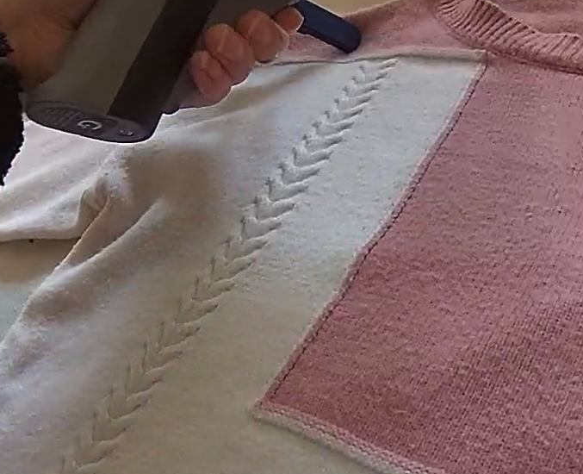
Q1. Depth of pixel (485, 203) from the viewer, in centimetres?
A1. approx. 22.2 cm

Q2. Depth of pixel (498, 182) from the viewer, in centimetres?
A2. approx. 22.7 cm

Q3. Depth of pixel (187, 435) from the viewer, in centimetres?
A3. approx. 20.1 cm

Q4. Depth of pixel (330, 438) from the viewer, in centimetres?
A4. approx. 17.8 cm

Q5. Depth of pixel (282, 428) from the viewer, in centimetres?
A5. approx. 18.8 cm

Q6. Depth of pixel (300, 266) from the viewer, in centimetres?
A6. approx. 23.6 cm

